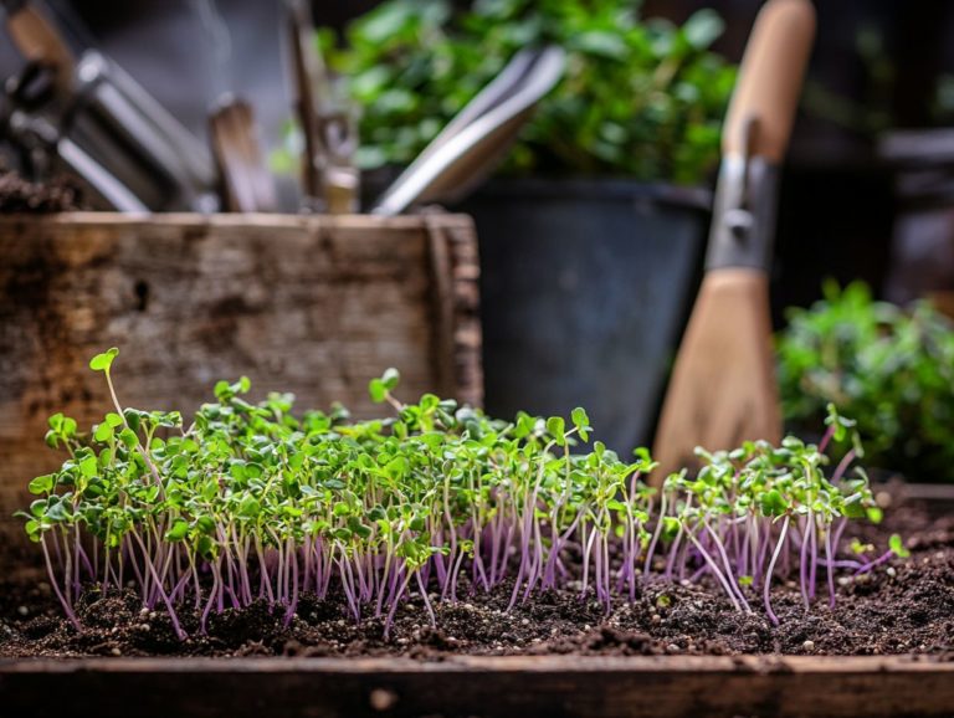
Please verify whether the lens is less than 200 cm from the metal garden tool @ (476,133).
Yes.
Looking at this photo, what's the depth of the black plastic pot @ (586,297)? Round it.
77 cm.
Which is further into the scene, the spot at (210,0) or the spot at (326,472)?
The spot at (210,0).
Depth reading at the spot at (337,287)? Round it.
62 cm.
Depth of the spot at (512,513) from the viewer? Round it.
53 cm.
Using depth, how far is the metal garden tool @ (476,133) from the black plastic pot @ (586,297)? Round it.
14 cm.
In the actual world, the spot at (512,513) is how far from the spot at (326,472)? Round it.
8 cm.
